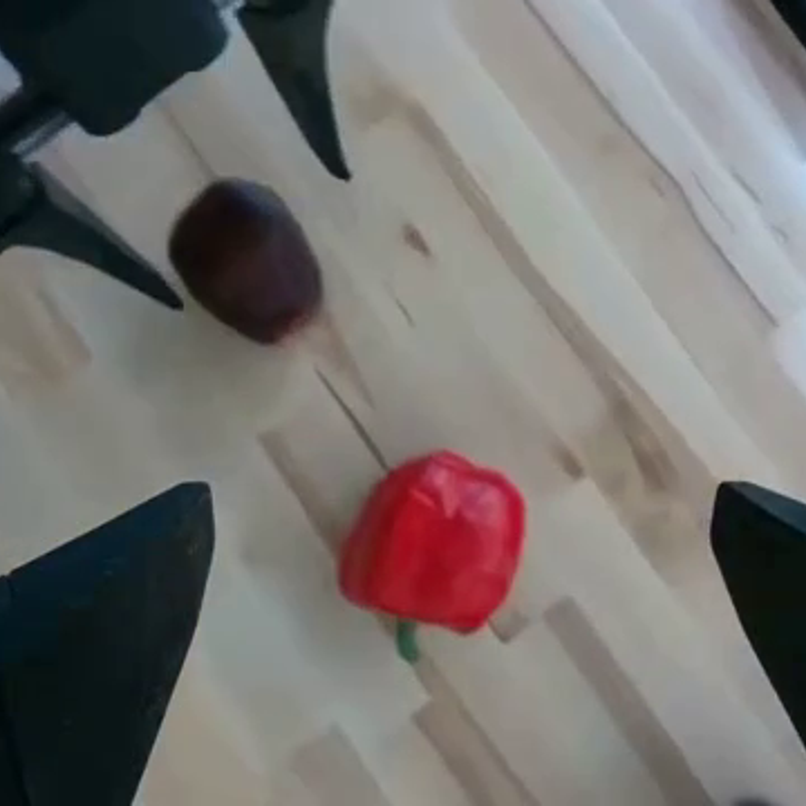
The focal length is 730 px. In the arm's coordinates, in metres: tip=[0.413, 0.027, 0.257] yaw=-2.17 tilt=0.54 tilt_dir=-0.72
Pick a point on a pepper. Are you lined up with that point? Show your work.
Pepper: pixel (439, 536)
Going straight down, the gripper lands at: (405, 530)
Offset right in the image: about 0.015 m
Offset up in the image: about -0.003 m
Image right, in the arm's axes = (cos(yaw), sin(yaw)) = (cos(-2.17), sin(-2.17)) = (-0.564, -0.826)
Image up, in the arm's axes = (-sin(yaw), cos(yaw)) = (0.826, -0.564)
Move = offset right * image right + offset up * image up = 0.015 * (-0.564, -0.826) + (-0.003) * (0.826, -0.564) = (-0.011, -0.011) m
Target = tip + move = (0.413, 0.027) + (-0.011, -0.011) = (0.402, 0.016) m
Length of the move = sqrt((-0.011)^2 + (-0.011)^2) = 0.016 m
Lined up (within 0.02 m)? 0.016 < 0.02, so yes
